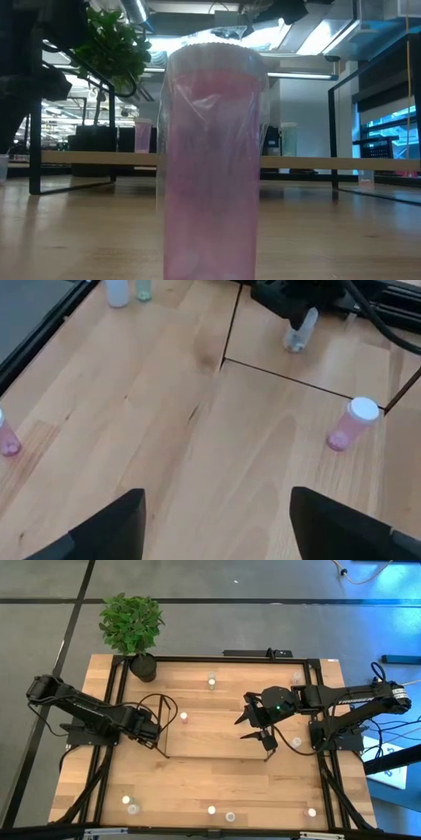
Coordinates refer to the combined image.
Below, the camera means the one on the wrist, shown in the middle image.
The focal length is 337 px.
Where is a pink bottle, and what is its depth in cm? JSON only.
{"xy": [348, 425], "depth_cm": 32.3}
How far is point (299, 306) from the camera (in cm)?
35.4
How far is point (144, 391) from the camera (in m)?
0.44
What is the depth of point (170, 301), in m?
0.54
